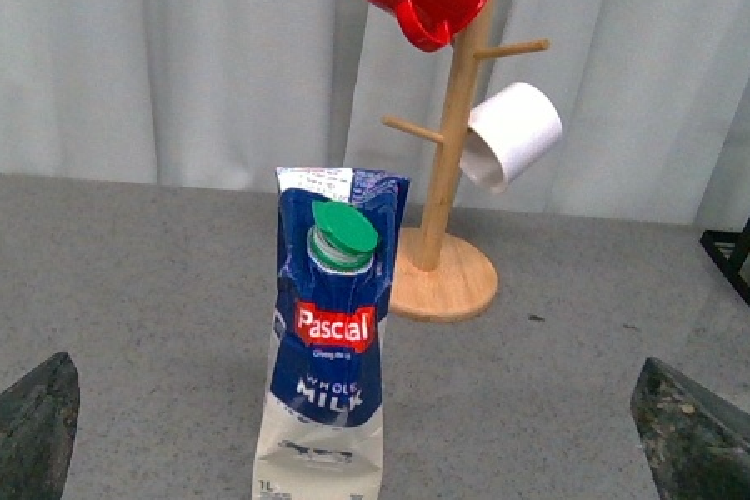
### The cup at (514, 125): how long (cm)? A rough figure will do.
Estimated 9 cm.

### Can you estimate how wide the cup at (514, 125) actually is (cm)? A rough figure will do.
I'd say 6 cm.

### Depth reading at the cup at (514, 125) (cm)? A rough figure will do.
That's 52 cm.

